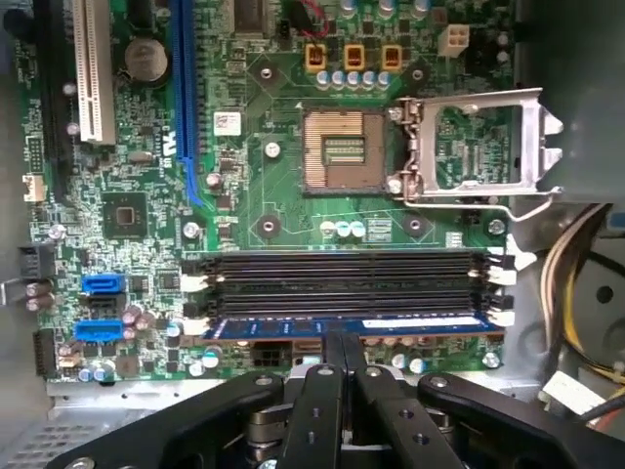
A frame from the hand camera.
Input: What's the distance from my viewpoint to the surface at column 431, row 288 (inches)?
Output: 7.8 in, roughly.
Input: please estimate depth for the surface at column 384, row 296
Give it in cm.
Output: It's roughly 19.7 cm from the lens.
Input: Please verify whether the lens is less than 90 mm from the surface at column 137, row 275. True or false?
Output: False.
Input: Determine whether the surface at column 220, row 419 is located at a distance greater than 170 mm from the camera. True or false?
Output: False.
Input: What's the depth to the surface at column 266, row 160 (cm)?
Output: The depth is 19.3 cm.
